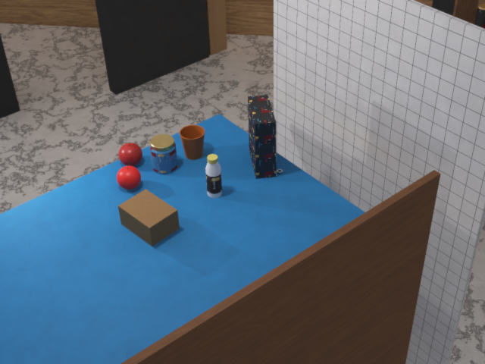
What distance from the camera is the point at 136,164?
2207 mm

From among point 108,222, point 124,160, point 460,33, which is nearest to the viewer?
point 460,33

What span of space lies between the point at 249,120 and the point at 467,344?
53.20 inches

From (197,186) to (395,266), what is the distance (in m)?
0.644

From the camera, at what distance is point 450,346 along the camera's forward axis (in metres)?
2.393

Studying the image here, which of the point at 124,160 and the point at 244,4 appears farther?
the point at 244,4

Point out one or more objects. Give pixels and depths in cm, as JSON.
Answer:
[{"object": "jar", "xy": [163, 154], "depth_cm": 213.9}, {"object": "cup", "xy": [192, 141], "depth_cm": 218.6}]

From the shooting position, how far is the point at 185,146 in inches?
87.11

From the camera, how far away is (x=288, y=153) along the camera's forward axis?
8.796 ft

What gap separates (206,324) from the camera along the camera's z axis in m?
1.407

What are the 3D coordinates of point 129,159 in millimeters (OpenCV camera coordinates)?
(-346, -68, 2184)

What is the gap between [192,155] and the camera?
222.7cm

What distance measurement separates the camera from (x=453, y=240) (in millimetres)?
2165

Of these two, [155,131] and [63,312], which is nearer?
[63,312]

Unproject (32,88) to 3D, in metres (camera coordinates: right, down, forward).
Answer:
(-1.303, -0.580, 4.428)

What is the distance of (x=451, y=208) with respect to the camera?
211.6 cm

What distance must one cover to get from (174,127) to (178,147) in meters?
1.768

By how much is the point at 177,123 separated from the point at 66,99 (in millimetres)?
752
